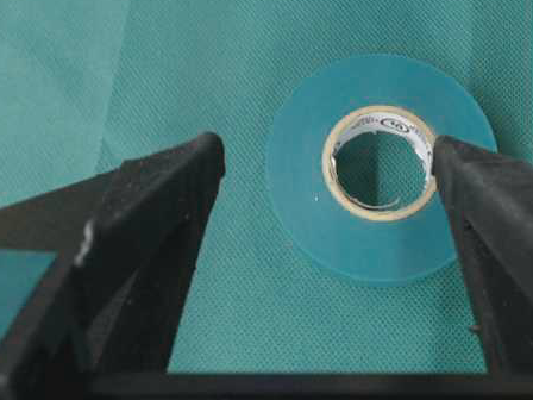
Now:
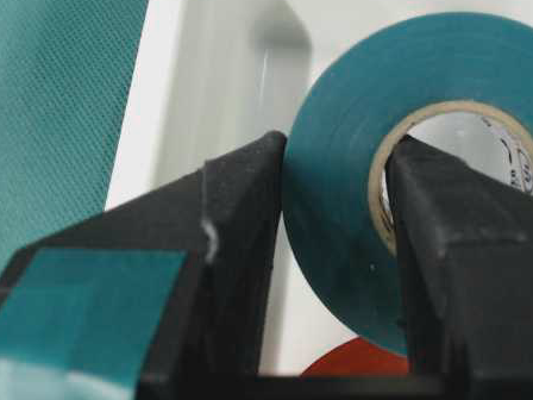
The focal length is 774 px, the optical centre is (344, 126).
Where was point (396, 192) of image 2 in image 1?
on the gripper
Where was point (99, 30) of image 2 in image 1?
out of view
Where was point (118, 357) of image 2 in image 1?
on the gripper
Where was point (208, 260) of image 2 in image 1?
on the gripper
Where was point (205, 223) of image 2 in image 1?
on the gripper
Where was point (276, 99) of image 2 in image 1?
out of view
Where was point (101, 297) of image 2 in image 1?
on the gripper
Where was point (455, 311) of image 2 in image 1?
on the gripper
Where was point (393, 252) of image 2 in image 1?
on the gripper
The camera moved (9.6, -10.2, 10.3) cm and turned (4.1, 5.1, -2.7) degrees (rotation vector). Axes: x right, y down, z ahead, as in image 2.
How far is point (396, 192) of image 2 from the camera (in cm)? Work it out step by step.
Same point in image 1: it moves with the camera, so can't triangulate
Depth ≈ 12.7 cm
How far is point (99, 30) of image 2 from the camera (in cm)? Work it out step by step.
Same point in image 1: out of view, so can't triangulate
Depth ≈ 22.4 cm
